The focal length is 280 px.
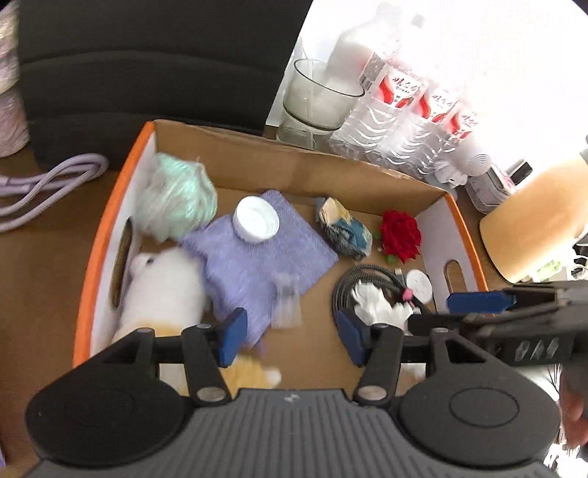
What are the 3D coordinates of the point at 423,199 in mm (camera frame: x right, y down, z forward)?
(155, -55, 300)

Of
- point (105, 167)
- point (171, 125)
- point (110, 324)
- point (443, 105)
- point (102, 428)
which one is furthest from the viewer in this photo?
point (443, 105)

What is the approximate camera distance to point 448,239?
0.28 metres

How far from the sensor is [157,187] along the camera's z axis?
165 millimetres

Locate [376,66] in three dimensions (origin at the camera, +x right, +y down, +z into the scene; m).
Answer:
(0.095, -0.204, 0.254)

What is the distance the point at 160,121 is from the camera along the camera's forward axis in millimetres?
187

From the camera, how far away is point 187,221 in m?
0.18

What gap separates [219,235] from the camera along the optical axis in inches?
8.05

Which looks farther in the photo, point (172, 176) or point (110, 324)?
point (172, 176)

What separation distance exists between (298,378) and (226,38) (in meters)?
0.26

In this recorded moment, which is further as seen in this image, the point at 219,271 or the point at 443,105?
the point at 443,105

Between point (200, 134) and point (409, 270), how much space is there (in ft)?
0.84

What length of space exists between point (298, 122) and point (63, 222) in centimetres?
26.6

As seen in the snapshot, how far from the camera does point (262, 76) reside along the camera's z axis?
0.19 meters

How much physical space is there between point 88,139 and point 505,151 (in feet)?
2.23

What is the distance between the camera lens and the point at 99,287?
0.12m

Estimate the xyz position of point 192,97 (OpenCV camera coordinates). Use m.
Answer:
(-0.085, -0.123, 0.194)

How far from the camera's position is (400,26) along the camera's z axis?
0.22 m

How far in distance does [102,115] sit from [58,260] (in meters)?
0.13

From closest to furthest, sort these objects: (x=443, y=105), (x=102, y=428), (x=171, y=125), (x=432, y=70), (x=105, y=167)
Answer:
(x=102, y=428), (x=171, y=125), (x=105, y=167), (x=432, y=70), (x=443, y=105)

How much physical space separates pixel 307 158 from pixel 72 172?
227 mm

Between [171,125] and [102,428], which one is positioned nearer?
[102,428]

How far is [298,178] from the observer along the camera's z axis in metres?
0.26
